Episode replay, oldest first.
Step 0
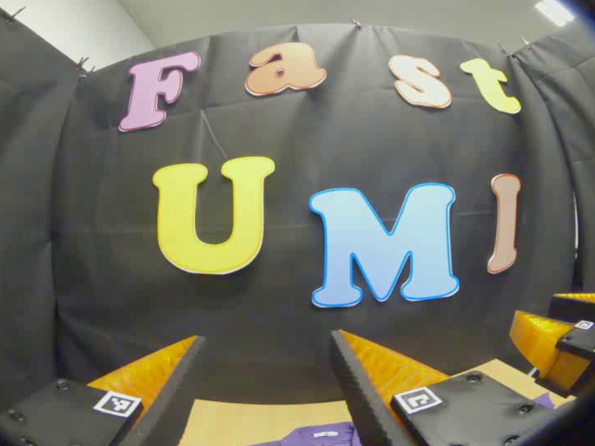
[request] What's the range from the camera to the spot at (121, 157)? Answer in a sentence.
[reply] The camera sees the spot at (121, 157) at a depth of 0.652 metres.
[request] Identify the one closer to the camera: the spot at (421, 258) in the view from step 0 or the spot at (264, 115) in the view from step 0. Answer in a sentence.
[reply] Between the spot at (421, 258) in the view from step 0 and the spot at (264, 115) in the view from step 0, the one more in the foreground is the spot at (421, 258) in the view from step 0.
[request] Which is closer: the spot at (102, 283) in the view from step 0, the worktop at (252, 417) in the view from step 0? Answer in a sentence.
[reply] Weighing the spot at (102, 283) in the view from step 0 against the worktop at (252, 417) in the view from step 0 for camera distance, the nearer is the worktop at (252, 417) in the view from step 0.
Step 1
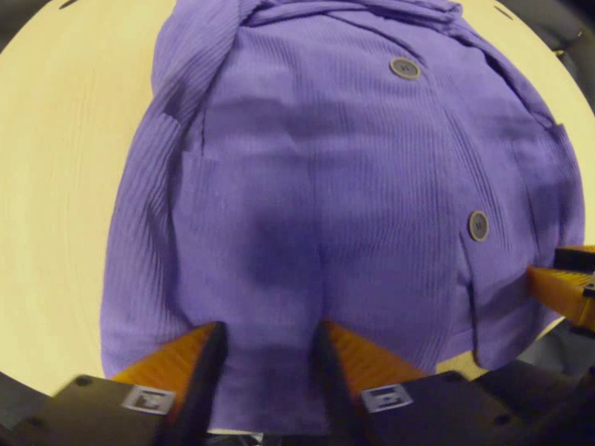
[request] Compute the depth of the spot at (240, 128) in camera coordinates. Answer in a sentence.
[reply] The spot at (240, 128) is at a depth of 0.142 metres.
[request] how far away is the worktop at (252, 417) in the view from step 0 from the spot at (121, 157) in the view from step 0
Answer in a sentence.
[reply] Going straight from the spot at (121, 157) in the view from step 0 to the worktop at (252, 417) in the view from step 0 covers 0.922 metres.
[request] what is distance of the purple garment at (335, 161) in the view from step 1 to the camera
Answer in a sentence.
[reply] The purple garment at (335, 161) in the view from step 1 lies at roughly 0.144 metres from the camera.
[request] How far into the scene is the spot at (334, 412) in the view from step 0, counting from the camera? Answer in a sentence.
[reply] The spot at (334, 412) in the view from step 0 appears at a camera distance of 0.515 metres.
